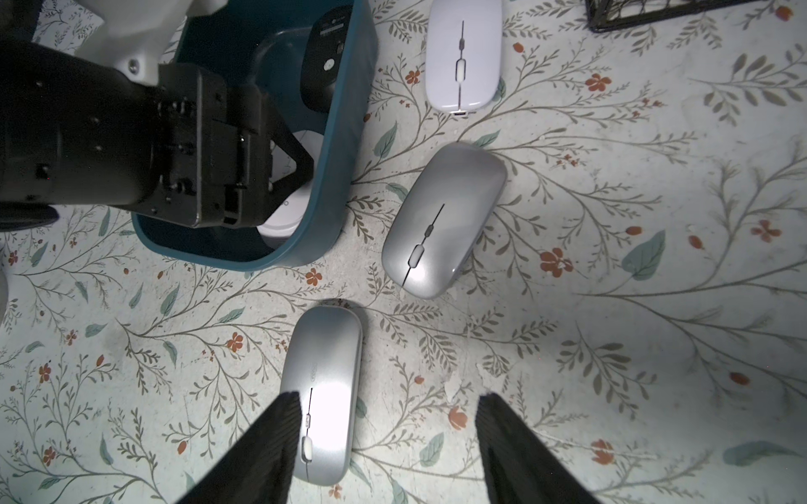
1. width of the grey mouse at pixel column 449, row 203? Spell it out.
two inches
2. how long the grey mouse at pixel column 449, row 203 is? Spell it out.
four inches
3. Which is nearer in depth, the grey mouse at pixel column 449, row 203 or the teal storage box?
the grey mouse
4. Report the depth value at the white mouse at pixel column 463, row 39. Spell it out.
eight inches
